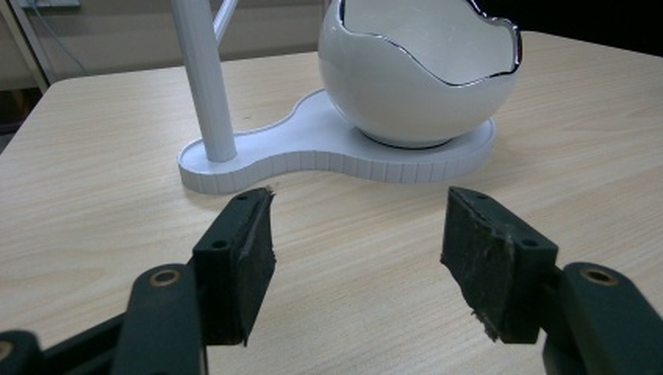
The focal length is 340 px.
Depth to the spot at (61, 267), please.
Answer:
Estimated at 16.5 cm.
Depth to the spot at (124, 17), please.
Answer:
Estimated at 126.4 cm.
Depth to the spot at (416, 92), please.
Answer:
Estimated at 19.0 cm.
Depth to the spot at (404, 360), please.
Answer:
Estimated at 13.1 cm.
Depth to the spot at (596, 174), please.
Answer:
Estimated at 24.2 cm.
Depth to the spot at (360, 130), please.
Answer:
Estimated at 26.1 cm.
